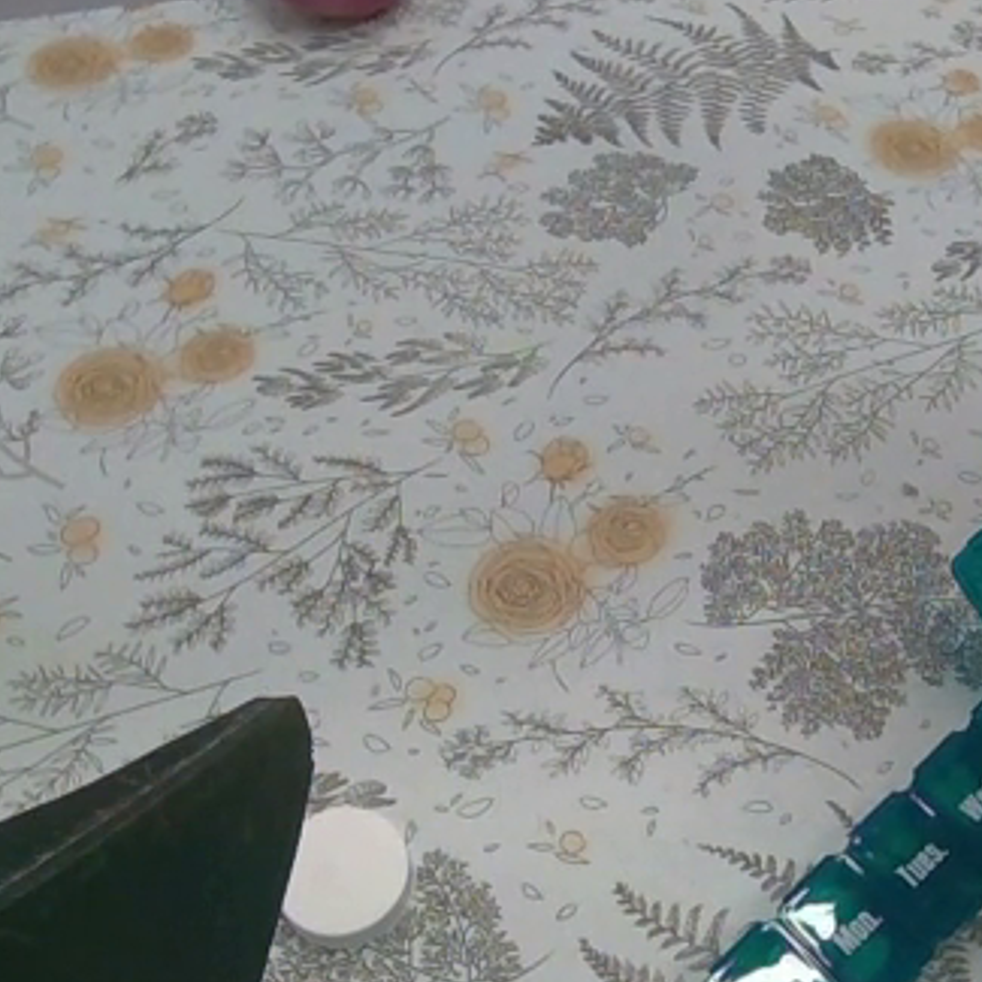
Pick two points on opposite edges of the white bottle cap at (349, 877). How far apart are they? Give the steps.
Physical size ~ 4.0 cm
Opposite edges: (331, 948), (367, 811)
Size in pixels = sqrt((367 - 331)**2 + (948 - 811)**2) = 142 px
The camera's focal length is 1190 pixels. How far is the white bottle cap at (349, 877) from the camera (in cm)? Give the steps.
Depth = focal length * physical size / size in pixels = 1190 * 4.0 / 142 = 33.5 cm
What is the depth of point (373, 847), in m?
0.347
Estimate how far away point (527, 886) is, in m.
0.353
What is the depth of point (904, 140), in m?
0.540
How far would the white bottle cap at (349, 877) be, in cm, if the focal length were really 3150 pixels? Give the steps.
Depth = focal length * physical size / size in pixels = 3150 * 4.0 / 142 = 88.7 cm
